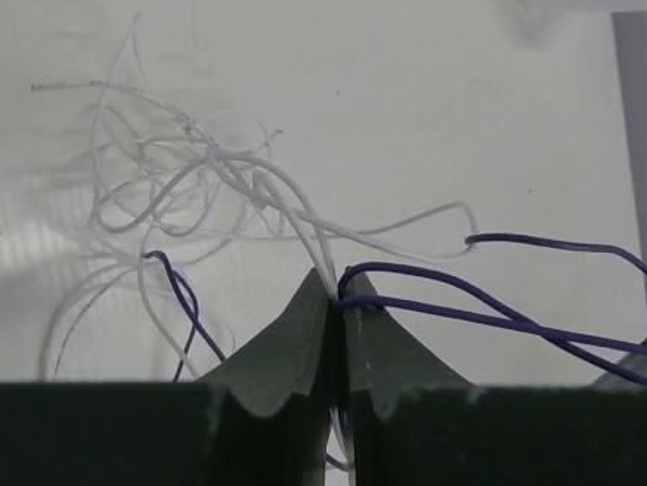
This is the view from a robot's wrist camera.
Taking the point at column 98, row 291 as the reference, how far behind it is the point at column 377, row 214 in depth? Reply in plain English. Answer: In this image, the point at column 377, row 214 is behind the point at column 98, row 291 by roughly 10.0 cm.
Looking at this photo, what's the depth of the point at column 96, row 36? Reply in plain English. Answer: In camera coordinates, the point at column 96, row 36 has a depth of 22.3 cm.
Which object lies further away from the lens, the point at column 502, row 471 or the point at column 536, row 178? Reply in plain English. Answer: Of the point at column 502, row 471 and the point at column 536, row 178, the one farther from the camera is the point at column 536, row 178.
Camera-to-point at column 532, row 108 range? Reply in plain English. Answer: The distance from the camera to the point at column 532, row 108 is 43.6 cm.
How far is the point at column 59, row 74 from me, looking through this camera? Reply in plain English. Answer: The point at column 59, row 74 is at a depth of 21.5 cm.
